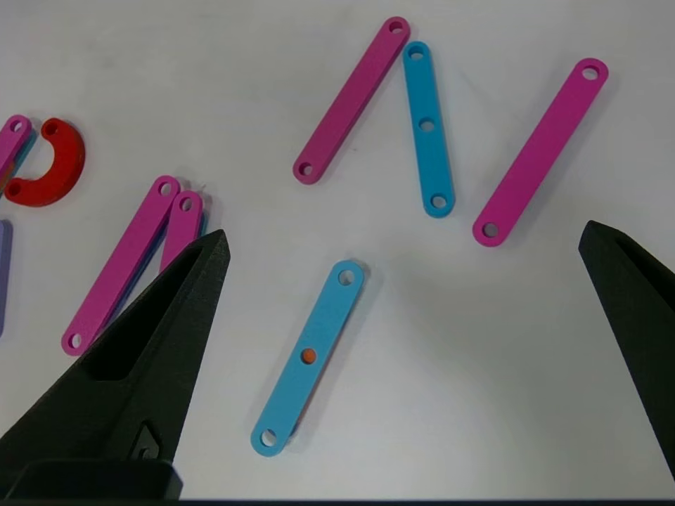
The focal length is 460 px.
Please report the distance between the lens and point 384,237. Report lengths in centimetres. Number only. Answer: 27.8
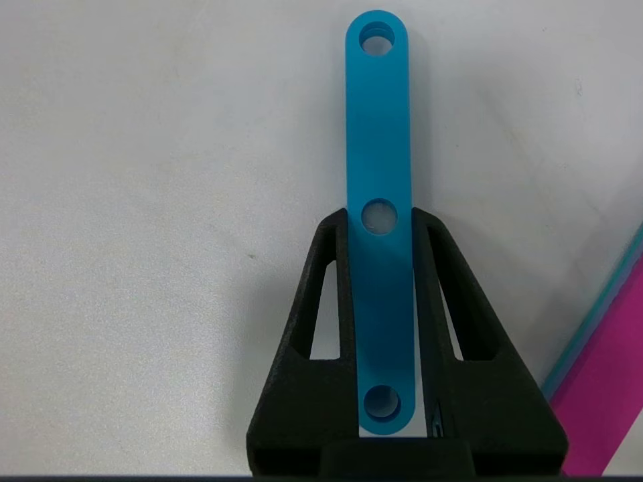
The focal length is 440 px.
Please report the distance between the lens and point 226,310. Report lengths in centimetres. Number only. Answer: 11.8
